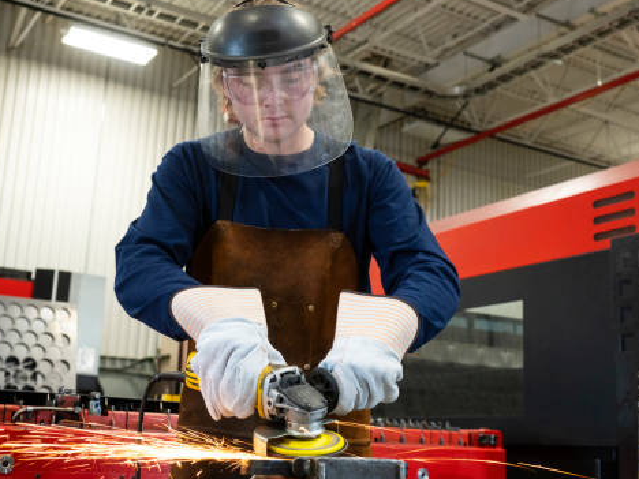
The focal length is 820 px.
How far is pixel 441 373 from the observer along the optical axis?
397 cm

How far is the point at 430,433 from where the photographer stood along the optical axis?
3.06 metres

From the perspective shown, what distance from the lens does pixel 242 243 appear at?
1637 millimetres

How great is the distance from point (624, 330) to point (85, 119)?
721 centimetres

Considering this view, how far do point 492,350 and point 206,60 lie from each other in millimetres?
2345

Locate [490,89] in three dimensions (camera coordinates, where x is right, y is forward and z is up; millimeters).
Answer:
(2088, 9917, 1830)

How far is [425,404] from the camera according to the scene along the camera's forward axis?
4.01 meters

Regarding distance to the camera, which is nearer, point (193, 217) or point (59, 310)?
point (193, 217)

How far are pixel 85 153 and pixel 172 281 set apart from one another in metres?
7.77

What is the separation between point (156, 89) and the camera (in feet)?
30.8

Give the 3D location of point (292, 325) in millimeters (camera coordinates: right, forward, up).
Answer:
(-53, 1637, -172)

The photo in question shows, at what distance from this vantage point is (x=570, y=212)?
10.9 ft

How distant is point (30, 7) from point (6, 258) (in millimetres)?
2557

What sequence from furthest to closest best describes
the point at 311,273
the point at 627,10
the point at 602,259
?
the point at 627,10
the point at 602,259
the point at 311,273

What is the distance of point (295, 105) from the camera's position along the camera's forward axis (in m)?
1.62

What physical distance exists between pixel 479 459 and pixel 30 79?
7.20m

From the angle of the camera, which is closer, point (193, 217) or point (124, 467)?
point (193, 217)

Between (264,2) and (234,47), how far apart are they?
0.17m

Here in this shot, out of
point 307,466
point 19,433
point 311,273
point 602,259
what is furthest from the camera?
point 602,259

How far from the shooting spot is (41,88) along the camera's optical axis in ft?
28.6

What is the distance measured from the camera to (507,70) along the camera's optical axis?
30.0 feet

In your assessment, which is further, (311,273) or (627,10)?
(627,10)

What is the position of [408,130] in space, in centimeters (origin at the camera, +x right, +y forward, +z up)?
(116, 1054, 141)
